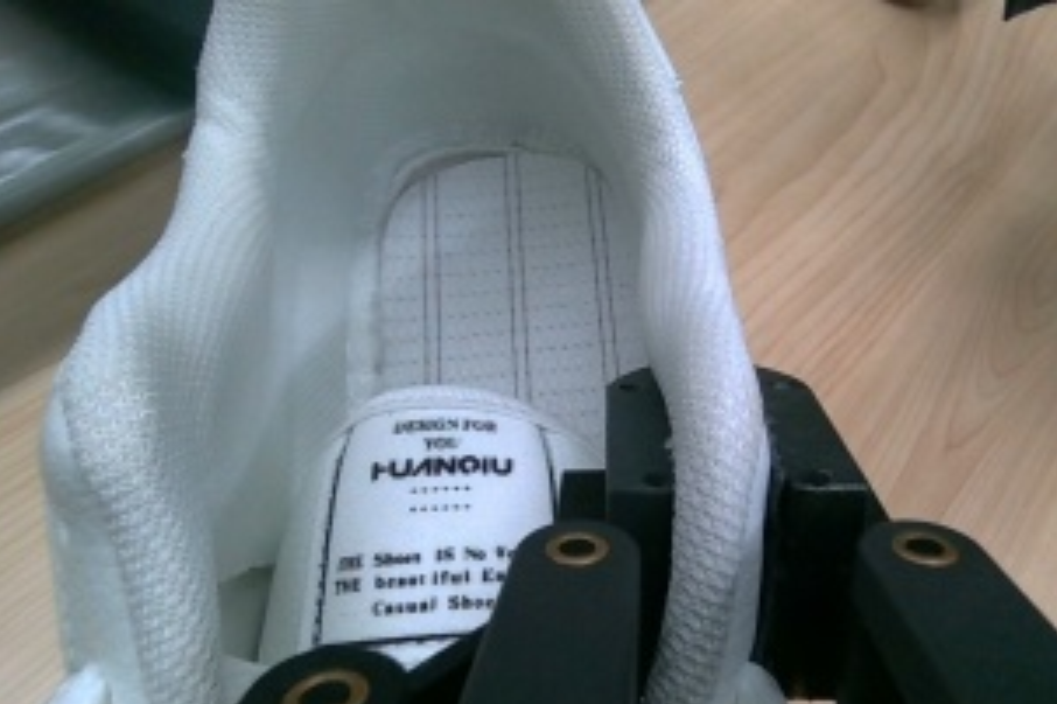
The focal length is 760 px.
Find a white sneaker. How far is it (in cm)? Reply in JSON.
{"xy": [439, 253], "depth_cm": 16.1}
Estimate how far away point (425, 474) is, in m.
0.11
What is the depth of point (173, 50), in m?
0.21
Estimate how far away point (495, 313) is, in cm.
15.5
